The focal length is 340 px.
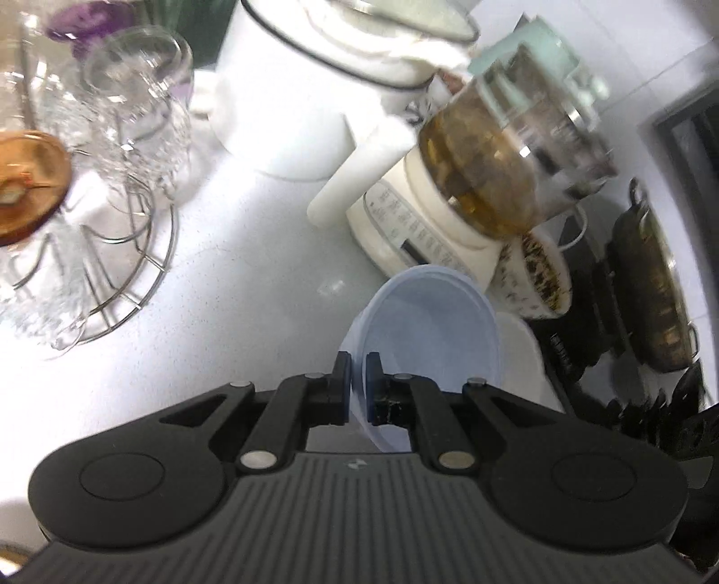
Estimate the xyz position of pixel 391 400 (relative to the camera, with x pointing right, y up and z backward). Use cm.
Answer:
(1.1, -3.8, -10.3)

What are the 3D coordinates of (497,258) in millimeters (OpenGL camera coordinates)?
(158, 26, -357)

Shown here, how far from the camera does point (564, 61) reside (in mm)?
396

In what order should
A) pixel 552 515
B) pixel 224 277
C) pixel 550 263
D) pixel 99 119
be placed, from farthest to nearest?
pixel 550 263 > pixel 224 277 > pixel 99 119 > pixel 552 515

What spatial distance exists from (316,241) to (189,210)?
109 millimetres

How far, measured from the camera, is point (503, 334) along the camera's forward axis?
32.5 cm

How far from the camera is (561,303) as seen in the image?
1.225ft

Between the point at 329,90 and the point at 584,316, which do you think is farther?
the point at 584,316

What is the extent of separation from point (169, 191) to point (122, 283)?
0.083 m

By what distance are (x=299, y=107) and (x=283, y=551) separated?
232 millimetres

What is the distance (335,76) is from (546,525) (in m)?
0.222

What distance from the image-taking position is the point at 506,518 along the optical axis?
4.1 centimetres

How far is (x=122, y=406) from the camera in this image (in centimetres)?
16.4

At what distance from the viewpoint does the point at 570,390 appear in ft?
1.350

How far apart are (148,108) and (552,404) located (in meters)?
0.531

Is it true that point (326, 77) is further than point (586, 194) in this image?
No

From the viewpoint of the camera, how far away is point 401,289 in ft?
0.644

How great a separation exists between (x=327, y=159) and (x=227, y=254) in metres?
0.110

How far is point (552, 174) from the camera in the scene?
0.750 feet

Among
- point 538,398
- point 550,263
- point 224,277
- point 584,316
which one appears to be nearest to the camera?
point 224,277

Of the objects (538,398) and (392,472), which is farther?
(538,398)

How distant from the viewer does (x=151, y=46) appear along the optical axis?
0.112 metres

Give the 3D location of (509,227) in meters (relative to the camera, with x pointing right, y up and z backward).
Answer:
(0.145, 0.052, -0.295)
